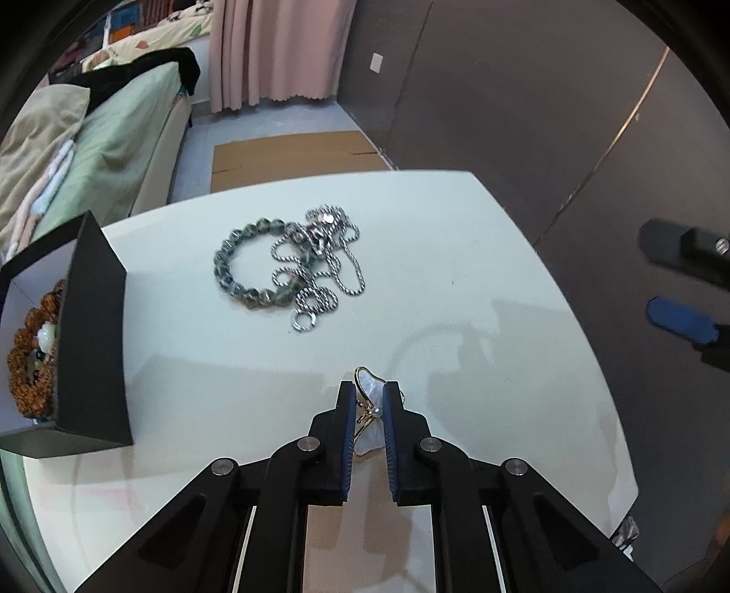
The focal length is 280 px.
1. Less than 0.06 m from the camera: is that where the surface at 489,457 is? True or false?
false
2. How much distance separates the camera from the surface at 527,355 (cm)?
16.2
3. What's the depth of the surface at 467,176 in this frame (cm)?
24.9
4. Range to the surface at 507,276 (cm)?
19.1
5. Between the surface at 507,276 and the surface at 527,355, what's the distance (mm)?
63
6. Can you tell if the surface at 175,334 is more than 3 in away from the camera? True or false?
true
